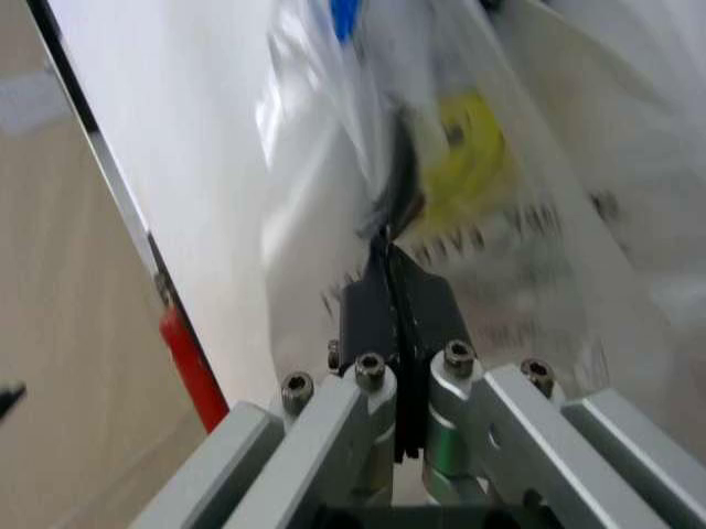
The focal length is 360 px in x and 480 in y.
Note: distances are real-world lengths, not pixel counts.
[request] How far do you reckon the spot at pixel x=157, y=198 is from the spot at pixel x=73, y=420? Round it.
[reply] Around 5 feet
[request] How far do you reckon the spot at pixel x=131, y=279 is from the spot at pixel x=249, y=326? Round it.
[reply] Around 5 feet
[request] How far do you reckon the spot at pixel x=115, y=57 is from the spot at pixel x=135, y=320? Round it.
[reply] Around 5 feet
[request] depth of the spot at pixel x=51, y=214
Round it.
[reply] Around 6 feet
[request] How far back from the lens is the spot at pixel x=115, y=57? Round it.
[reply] Around 2 feet
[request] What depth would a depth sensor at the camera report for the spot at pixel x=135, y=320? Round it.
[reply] Around 6 feet
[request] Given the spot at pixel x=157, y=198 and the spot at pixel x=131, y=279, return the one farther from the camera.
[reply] The spot at pixel x=131, y=279
